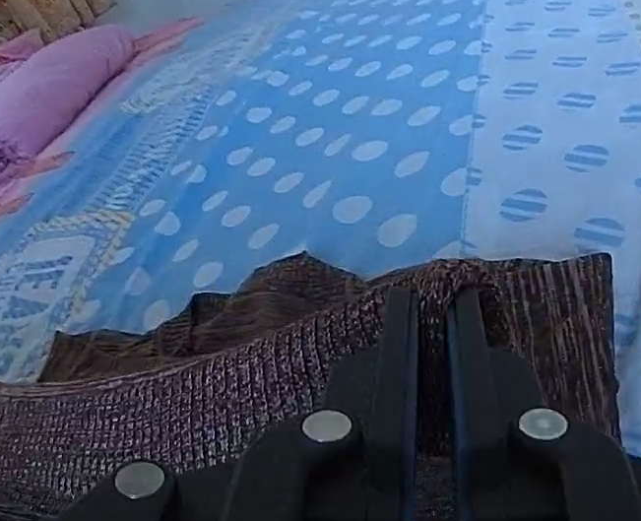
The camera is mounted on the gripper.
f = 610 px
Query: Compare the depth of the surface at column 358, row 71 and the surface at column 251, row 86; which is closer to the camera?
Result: The surface at column 358, row 71
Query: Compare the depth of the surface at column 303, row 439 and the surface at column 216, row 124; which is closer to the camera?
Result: The surface at column 303, row 439
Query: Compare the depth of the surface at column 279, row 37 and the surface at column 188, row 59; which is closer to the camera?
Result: The surface at column 279, row 37
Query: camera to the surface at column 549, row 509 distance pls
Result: 7.2 cm
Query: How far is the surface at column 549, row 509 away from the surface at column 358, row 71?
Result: 64.5 cm
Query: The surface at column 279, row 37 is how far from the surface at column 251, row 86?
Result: 17.2 cm
